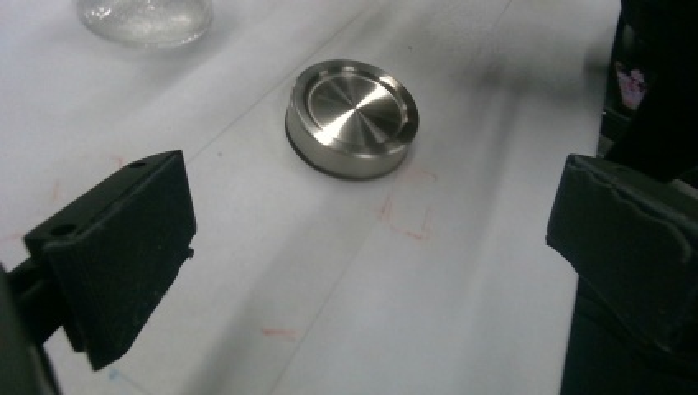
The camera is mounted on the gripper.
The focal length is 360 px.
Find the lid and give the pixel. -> (353,117)
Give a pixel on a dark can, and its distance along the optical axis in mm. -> no dark can in this image
